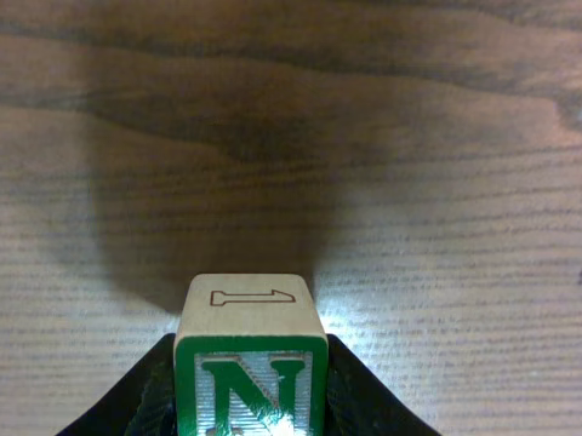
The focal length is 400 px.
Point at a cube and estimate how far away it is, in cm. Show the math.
Pixel: (251, 345)
Endpoints: (175, 354), (326, 354)
Apparent size = 326 - 175 = 151 px
Real size ~ 2.9 cm
Depth = focal length * real size / apparent size = 400 * 2.9 / 151 = 7.7 cm
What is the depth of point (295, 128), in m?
0.092
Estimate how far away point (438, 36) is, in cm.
8.6
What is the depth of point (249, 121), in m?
0.091
